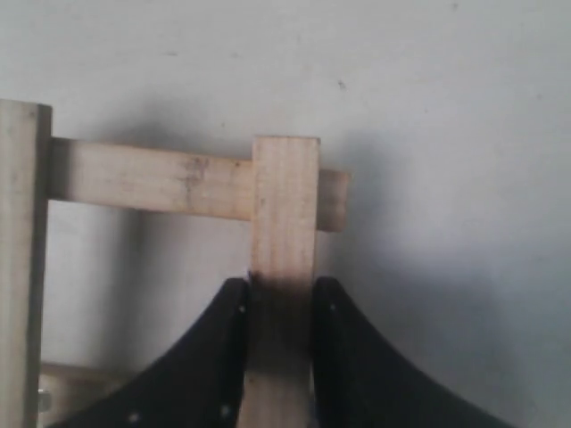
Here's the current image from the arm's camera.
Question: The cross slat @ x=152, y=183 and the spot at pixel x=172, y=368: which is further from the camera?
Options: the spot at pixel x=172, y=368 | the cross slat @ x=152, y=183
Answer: the cross slat @ x=152, y=183

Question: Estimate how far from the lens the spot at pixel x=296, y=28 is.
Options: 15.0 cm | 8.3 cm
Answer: 15.0 cm

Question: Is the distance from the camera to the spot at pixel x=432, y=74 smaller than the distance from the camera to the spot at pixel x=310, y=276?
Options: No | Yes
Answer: No

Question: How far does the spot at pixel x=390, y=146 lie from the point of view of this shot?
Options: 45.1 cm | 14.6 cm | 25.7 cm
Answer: 14.6 cm

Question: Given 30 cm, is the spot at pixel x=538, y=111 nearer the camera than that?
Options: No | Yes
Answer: Yes

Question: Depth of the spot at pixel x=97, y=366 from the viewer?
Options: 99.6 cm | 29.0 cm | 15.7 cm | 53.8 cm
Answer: 15.7 cm

